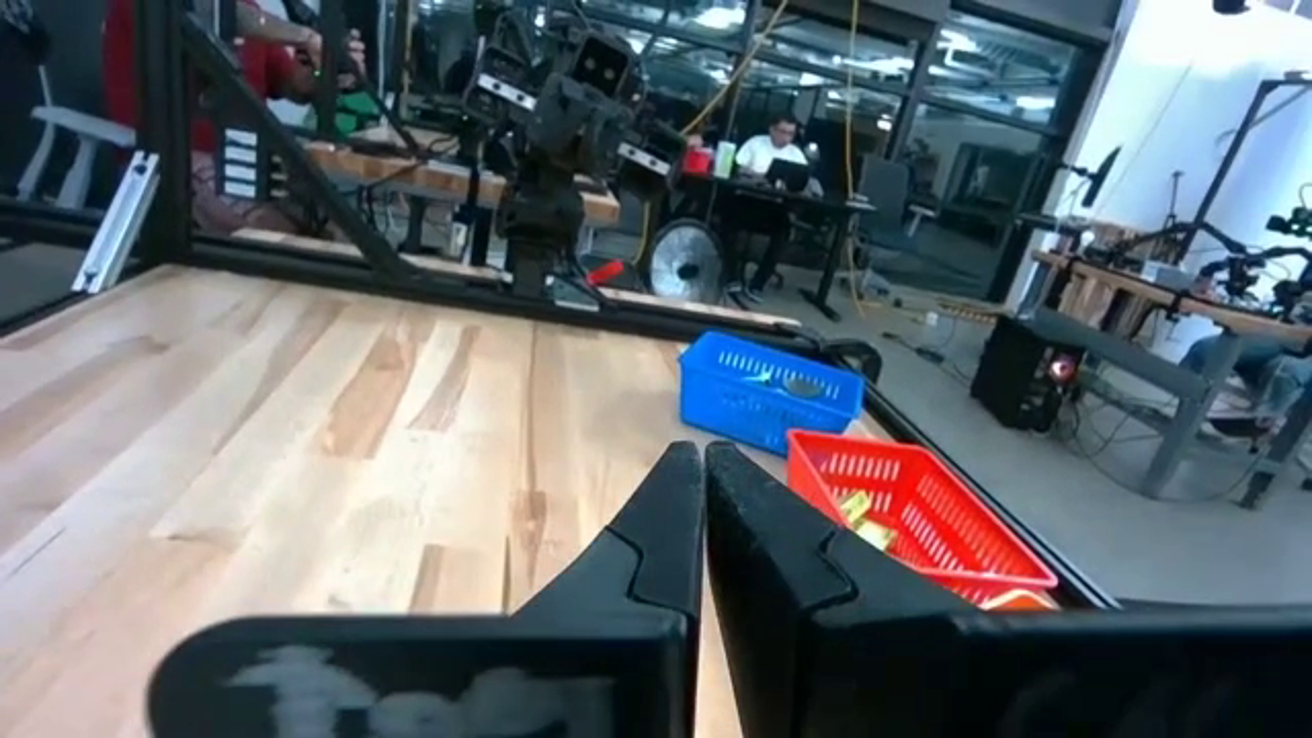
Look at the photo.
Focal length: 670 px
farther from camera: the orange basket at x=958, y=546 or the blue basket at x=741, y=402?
The blue basket.

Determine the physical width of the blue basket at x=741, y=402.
About 13.8 cm.

